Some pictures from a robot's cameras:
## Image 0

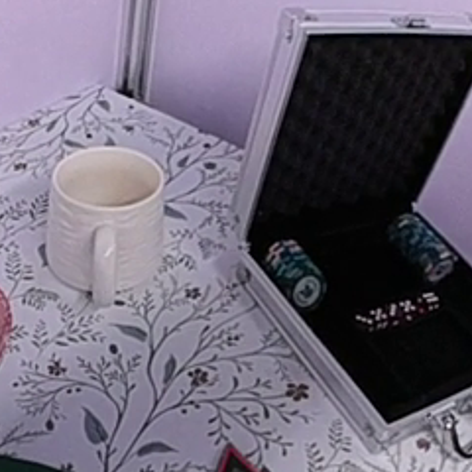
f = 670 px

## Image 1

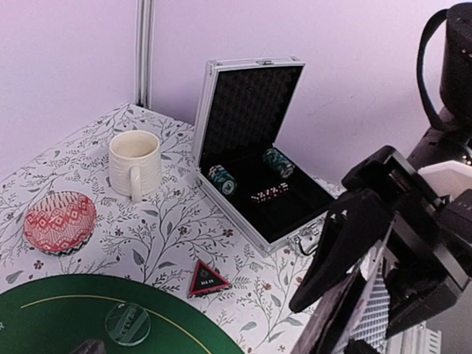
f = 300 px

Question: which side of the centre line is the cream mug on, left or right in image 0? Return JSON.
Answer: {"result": "left"}

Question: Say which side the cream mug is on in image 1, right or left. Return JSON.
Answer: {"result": "left"}

